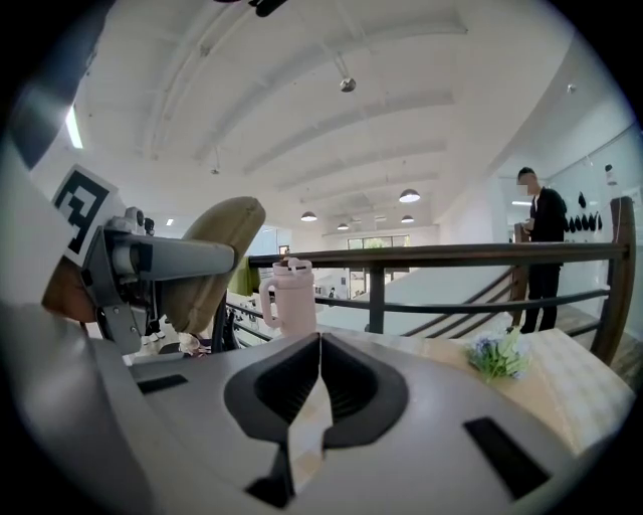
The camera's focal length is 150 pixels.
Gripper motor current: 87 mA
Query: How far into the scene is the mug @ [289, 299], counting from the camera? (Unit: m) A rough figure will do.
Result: 0.3
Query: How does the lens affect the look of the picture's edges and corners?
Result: The wide-angle lens bends the scene near the edges, and the corners are dark.
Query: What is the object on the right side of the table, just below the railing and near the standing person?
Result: A small bunch of flowers
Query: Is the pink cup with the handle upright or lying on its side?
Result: The pink cup is standing upright.
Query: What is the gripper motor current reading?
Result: 87 mA
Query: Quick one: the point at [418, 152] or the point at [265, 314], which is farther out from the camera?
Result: point at [418, 152]
